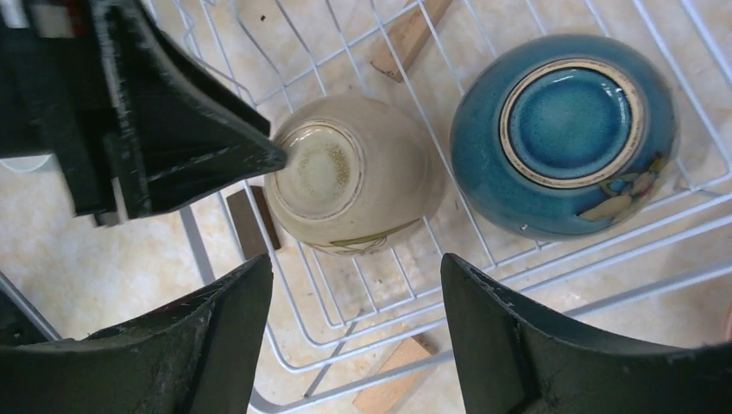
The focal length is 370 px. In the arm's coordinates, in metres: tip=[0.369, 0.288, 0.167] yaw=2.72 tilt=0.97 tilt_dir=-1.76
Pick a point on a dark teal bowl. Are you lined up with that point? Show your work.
Dark teal bowl: at (565, 129)
Going straight down, the gripper lands at: (420, 248)
Gap right in the image ≈ 0.086 m
Gap up in the image ≈ 0.060 m
Image right, in the arm's axes = (cos(yaw), sin(yaw)) = (cos(2.72), sin(2.72)) = (-0.912, 0.409)
Image up, in the arm's axes = (-sin(yaw), cos(yaw)) = (-0.409, -0.912)
Move = gap right × image right + gap up × image up = 0.086 × (-0.912, 0.409) + 0.060 × (-0.409, -0.912) = (-0.103, -0.020) m
Target = tip + move = (0.369, 0.288) + (-0.103, -0.020) = (0.266, 0.268) m
Length of the move = √((-0.103)² + (-0.020)²) = 0.105 m
Lined up (within 0.02 m)? 0.105 ≥ 0.02, so no
